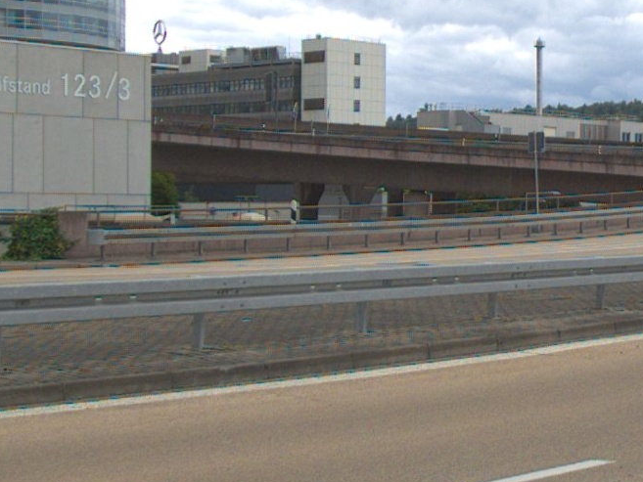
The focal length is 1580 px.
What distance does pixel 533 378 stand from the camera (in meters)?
13.2

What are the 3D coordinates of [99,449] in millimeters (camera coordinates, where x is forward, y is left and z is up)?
(9748, 1293, -1177)

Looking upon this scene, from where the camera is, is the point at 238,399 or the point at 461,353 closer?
the point at 238,399

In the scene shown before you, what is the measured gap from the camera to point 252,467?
9.06 meters

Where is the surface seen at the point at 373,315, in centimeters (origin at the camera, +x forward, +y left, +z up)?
(1562, -51, -69)

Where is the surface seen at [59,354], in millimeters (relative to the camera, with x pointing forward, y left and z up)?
(13842, 2172, -902)

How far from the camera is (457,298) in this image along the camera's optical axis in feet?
63.2

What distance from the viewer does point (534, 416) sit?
438 inches

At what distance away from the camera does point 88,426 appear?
1056 cm

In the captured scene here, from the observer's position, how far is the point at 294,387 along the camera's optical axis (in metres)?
12.7

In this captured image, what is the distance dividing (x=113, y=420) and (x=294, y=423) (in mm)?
1180

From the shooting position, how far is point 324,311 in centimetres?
1759

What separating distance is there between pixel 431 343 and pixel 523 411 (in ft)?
12.1

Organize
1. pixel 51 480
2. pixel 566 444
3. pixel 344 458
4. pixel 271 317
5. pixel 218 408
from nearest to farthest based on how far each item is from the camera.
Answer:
1. pixel 51 480
2. pixel 344 458
3. pixel 566 444
4. pixel 218 408
5. pixel 271 317

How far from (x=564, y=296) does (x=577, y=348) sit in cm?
418

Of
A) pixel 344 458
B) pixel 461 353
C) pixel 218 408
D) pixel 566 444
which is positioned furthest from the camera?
pixel 461 353

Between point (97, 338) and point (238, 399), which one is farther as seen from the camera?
point (97, 338)

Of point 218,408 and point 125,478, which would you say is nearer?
point 125,478

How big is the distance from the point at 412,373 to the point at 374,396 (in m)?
1.44

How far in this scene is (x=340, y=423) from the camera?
424 inches

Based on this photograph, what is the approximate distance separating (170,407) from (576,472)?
3.64m

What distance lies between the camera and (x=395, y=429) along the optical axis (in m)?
10.5

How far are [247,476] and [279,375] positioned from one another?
182 inches
